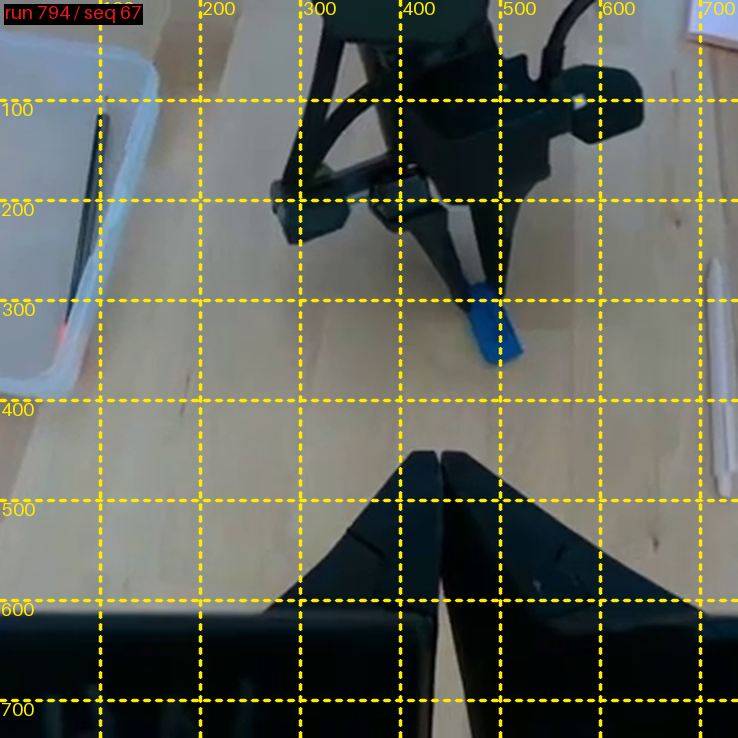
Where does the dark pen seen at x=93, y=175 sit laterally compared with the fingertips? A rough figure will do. left by 18 centimetres
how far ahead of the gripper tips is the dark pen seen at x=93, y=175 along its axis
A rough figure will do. 32 centimetres
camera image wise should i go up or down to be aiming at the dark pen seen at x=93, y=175 up
